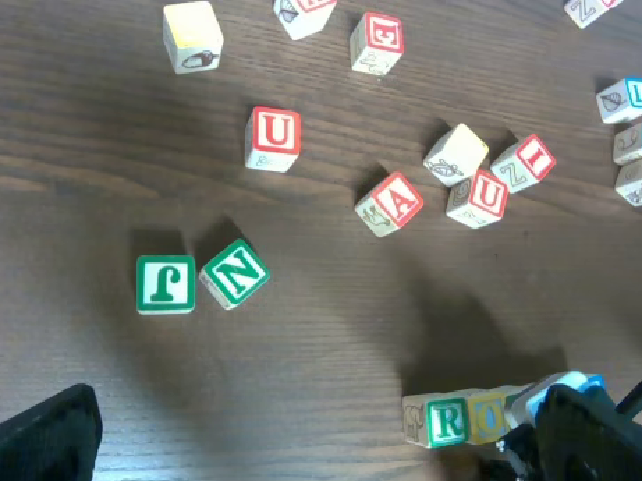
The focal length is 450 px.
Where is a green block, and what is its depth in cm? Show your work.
Position in the image: (165, 272)
Edges: (166, 255), (166, 314)
Size in the image = 314 - 255 = 59 px
Actual size: about 3.2 cm
Distance from the camera = focal length * actual size / size in the image = 450 * 3.2 / 59 = 24.4 cm
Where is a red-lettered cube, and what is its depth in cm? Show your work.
Position in the image: (273, 133)
Edges: (268, 171), (277, 108)
Size in the image = sqrt((277 - 268)^2 + (171 - 108)^2) = 64 px
Actual size: about 4.0 cm
Distance from the camera = focal length * actual size / size in the image = 450 * 4.0 / 64 = 28.1 cm
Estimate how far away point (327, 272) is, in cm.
31.2
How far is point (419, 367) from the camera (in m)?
0.321
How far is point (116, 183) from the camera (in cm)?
27.9
